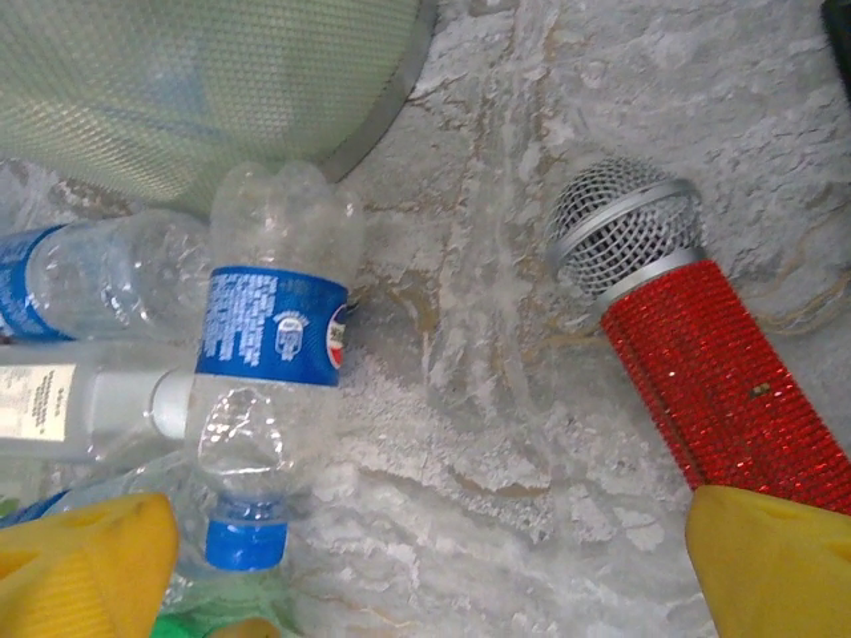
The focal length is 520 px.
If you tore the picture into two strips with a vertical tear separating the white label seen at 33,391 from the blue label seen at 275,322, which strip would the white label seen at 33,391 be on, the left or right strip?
Left
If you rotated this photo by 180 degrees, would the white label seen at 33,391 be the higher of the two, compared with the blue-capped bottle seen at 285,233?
Yes
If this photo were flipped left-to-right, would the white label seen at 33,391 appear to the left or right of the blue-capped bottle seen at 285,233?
Right
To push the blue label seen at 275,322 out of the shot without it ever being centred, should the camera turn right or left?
Right
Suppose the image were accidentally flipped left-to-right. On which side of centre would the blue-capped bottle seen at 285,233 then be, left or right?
Right
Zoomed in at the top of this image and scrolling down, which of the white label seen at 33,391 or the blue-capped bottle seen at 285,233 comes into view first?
The blue-capped bottle
